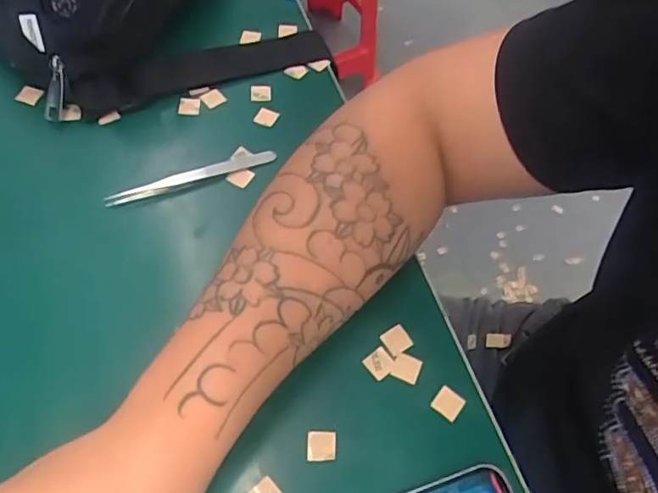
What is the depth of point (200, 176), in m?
0.382
